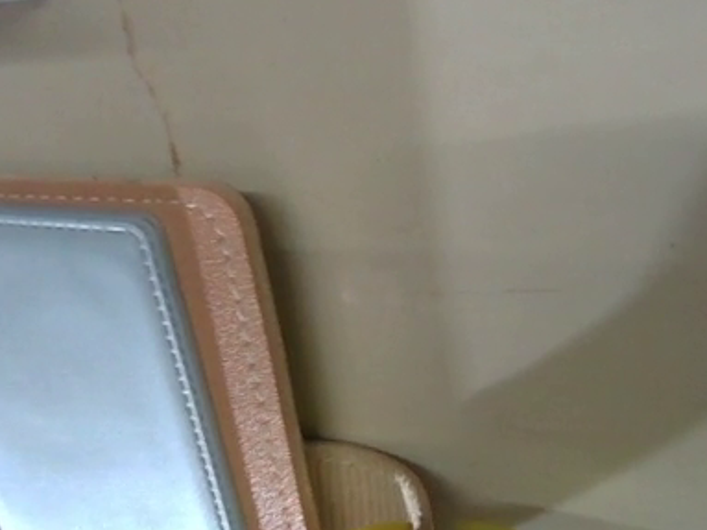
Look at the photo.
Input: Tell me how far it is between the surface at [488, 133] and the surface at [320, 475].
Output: I'd say 5.6 centimeters.
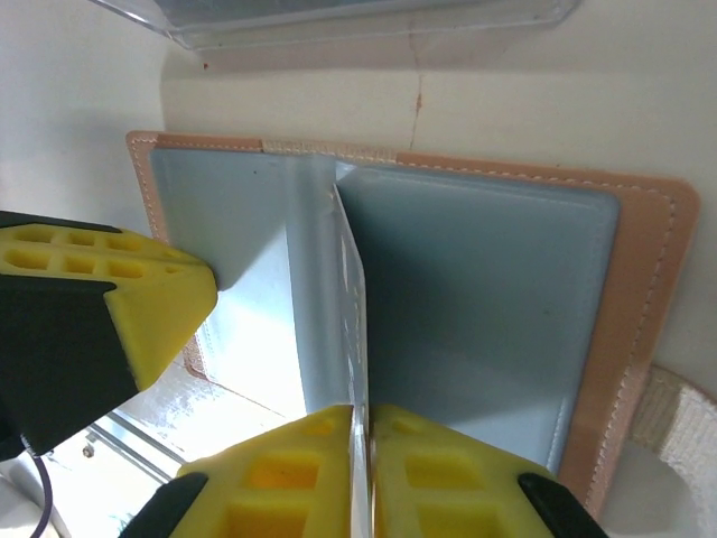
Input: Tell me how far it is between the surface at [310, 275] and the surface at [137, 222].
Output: I'd say 9.2 centimeters.
